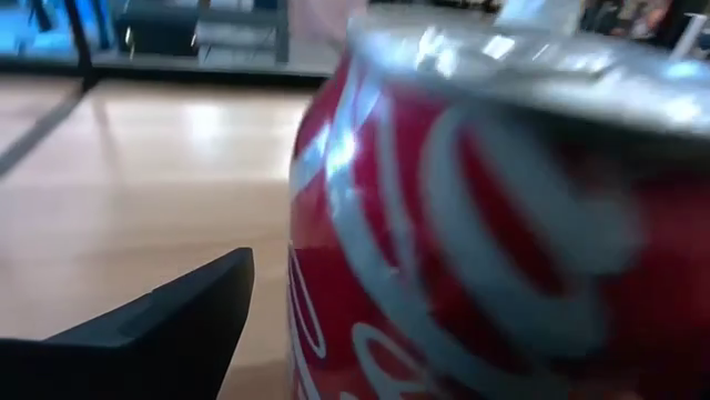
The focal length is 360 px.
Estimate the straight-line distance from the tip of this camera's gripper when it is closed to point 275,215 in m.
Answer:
0.119

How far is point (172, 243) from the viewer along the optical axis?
0.183 meters

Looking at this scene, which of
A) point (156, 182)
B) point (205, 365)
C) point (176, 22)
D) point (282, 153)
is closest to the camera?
point (205, 365)

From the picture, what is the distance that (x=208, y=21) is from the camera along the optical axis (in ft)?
8.682

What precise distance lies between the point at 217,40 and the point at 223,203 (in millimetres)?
3082

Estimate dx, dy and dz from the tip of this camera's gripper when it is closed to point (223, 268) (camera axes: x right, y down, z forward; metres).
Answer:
(-0.044, -0.003, -0.020)

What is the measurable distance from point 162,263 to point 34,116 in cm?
21.0

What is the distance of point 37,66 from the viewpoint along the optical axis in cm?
33.3

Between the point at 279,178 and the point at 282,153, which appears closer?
the point at 279,178

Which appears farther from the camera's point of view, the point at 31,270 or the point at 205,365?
the point at 31,270

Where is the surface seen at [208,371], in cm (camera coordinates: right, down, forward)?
(-3.4, 3.8, 8.1)

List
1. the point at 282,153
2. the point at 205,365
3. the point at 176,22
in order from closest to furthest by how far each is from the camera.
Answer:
1. the point at 205,365
2. the point at 282,153
3. the point at 176,22

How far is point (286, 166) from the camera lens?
10.30 inches

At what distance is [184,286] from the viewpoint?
0.260 feet

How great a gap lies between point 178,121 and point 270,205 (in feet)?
0.473

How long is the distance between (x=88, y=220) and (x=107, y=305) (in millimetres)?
65

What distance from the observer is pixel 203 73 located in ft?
1.230

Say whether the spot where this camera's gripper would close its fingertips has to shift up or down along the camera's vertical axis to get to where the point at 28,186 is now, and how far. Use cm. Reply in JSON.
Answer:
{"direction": "up", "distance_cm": 2.9}

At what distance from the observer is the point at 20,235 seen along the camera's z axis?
174 mm

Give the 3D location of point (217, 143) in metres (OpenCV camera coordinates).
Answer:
(-0.107, -0.045, 0.276)

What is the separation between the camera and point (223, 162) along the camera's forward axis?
0.838ft

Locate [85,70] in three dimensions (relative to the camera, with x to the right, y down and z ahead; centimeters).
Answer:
(-26.0, -12.7, 34.0)

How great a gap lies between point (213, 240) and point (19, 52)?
1.066 ft

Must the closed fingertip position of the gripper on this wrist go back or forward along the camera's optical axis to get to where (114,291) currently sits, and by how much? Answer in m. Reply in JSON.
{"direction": "forward", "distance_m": 0.045}

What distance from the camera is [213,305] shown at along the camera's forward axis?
83mm

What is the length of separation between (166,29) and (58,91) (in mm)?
2545

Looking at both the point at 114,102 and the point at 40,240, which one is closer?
the point at 40,240
